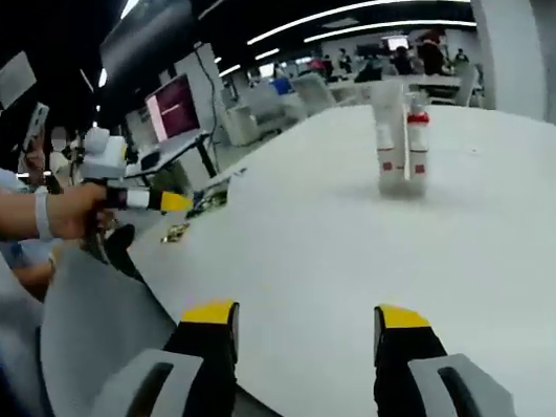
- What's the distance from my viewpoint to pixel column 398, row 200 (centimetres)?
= 32.4
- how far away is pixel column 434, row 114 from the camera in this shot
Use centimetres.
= 64.7
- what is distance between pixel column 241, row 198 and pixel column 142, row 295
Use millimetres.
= 299
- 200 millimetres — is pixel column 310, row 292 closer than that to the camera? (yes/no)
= No.
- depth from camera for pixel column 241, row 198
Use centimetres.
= 49.9
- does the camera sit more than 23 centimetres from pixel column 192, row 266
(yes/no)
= Yes.
